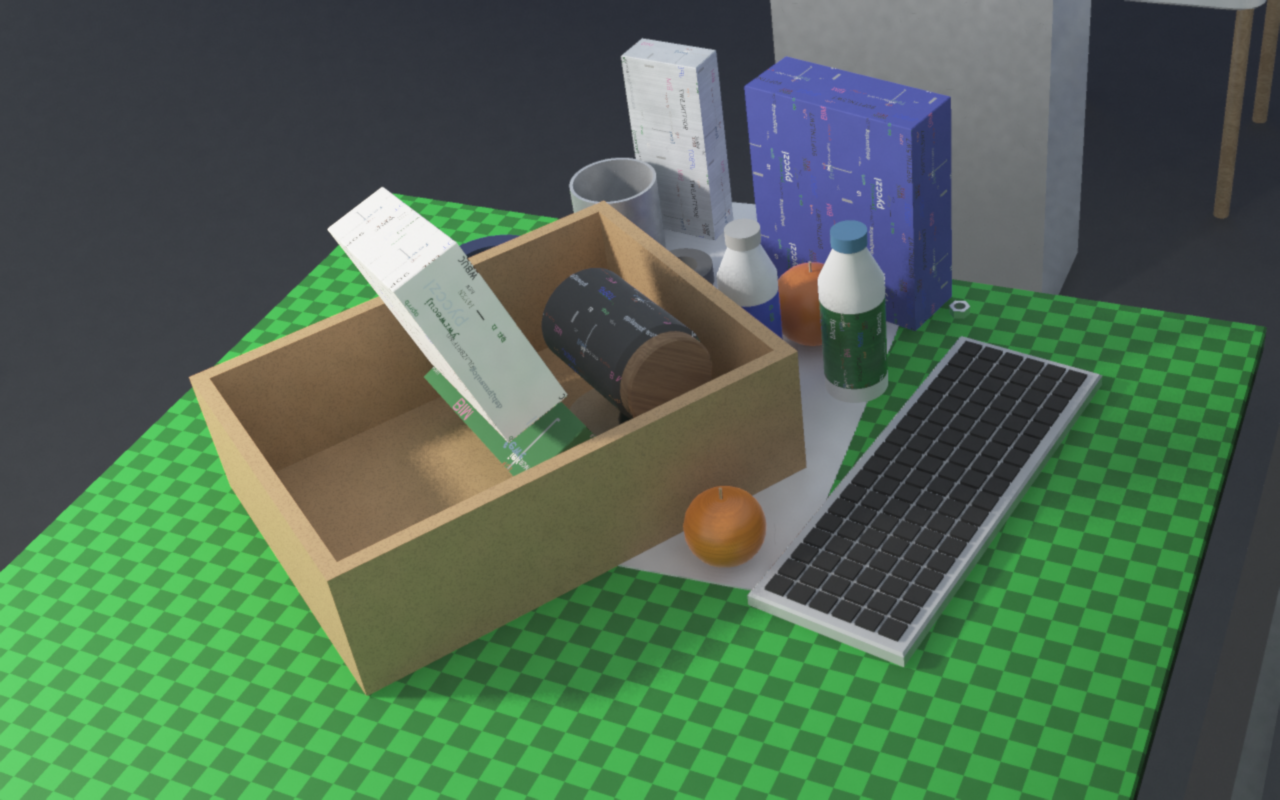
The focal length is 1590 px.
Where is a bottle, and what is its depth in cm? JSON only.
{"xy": [853, 317], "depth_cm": 131.1}
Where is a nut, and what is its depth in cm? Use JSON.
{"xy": [959, 309], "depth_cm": 144.2}
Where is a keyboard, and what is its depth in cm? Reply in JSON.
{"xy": [926, 499], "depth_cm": 124.0}
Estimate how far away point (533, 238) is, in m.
1.41
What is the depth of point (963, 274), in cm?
283.6
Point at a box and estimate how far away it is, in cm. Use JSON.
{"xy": [681, 133], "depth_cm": 153.3}
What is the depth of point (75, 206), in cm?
367.5
